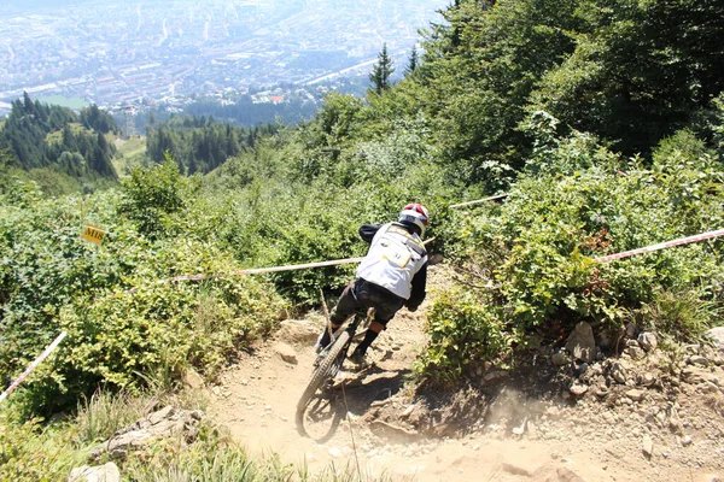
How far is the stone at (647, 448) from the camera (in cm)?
349.1
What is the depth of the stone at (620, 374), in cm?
397.0
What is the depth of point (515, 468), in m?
3.523
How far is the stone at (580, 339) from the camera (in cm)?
424.6
